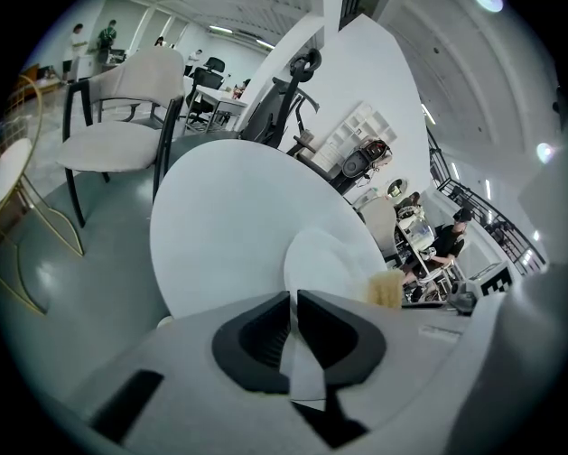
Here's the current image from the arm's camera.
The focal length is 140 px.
> Is the point at <207, 127> or the point at <229, 196> the nearer one?
point at <229, 196>
> What's the depth of the point at <243, 241> in this frame in metres? A rough figure will do. Just the number.
0.14
> How far is the point at <181, 203> from me, looking through this camera in metres? A rough figure will do. Just the number.
0.11
> Can you tell how far the point at <186, 162> is from the camera in metres? A rough figure will do. Just the number.
0.14
> which is deeper the point at <360, 112> or the point at <211, 150>
point at <360, 112>
> How long would a straight line from the point at <229, 196> to the point at <181, 203> be in metres? A rough figure will do. Just the number.
0.05
> Give an estimate of the distance between the point at <186, 162> and the point at <243, 241>. Report lengths in metres. A rough figure will do. Just the number.
0.12
> how far apart the point at <207, 127> and the point at <211, 150>
Report lengths in metres. A rough figure will do. Just the number.
1.84
